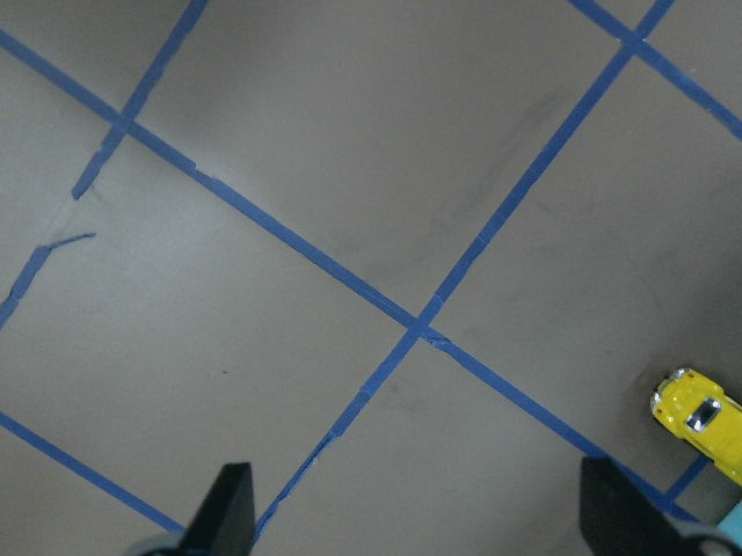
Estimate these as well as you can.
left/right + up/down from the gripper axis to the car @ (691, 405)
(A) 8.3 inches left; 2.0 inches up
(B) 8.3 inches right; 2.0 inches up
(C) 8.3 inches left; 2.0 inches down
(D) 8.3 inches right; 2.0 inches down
(D) 8.3 inches right; 2.0 inches down
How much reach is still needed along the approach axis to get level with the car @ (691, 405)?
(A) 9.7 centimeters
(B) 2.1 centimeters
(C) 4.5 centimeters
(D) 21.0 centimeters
(D) 21.0 centimeters
